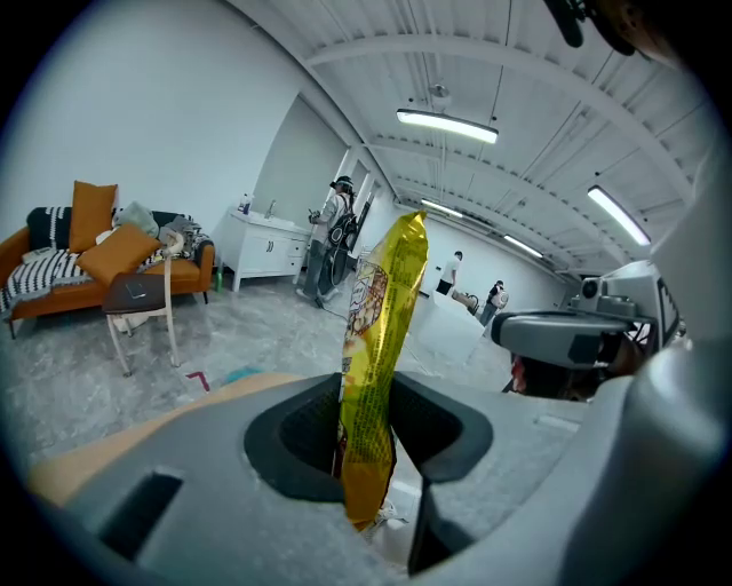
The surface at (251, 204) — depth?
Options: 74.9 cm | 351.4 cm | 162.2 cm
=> 162.2 cm
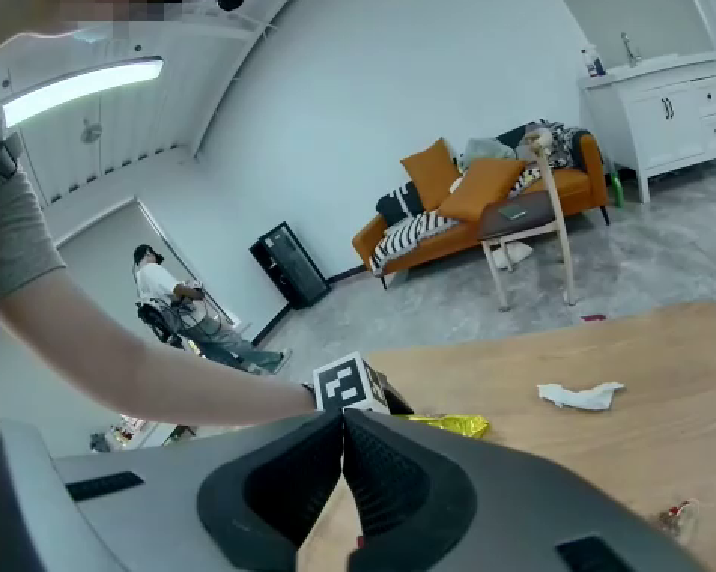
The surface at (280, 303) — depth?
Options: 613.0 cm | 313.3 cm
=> 313.3 cm
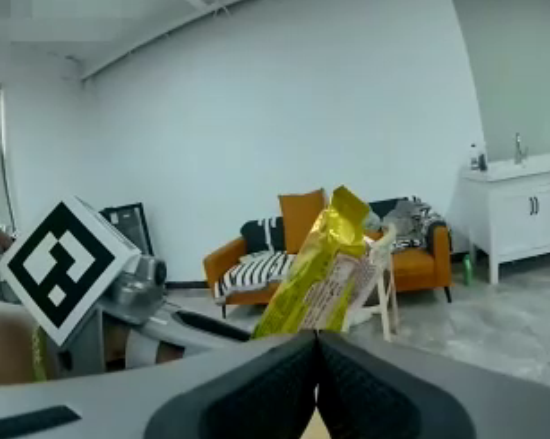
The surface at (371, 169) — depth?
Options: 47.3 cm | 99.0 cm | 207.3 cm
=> 207.3 cm
